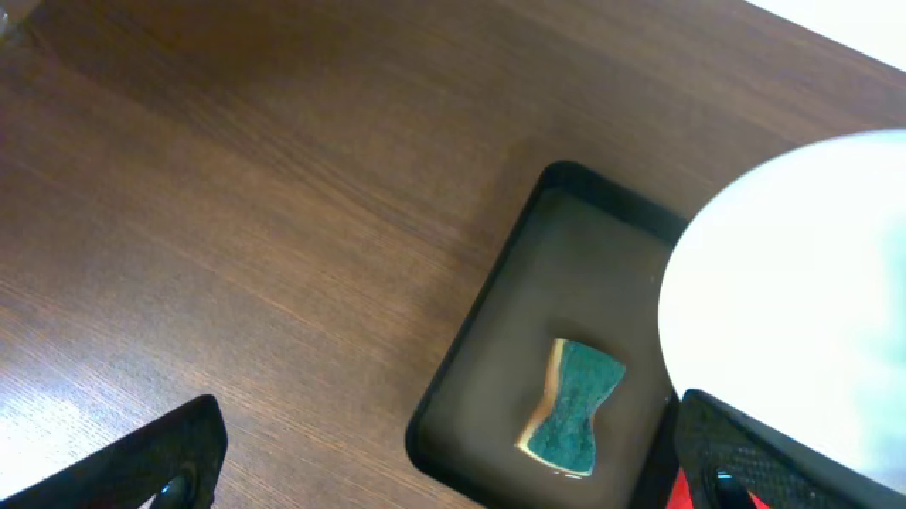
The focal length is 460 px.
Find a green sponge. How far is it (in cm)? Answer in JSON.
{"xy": [586, 372], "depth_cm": 34.7}
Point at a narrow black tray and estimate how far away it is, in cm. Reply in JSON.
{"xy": [568, 177], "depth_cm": 40.7}
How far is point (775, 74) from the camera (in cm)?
48.3
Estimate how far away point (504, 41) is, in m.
0.47
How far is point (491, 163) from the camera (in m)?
0.43
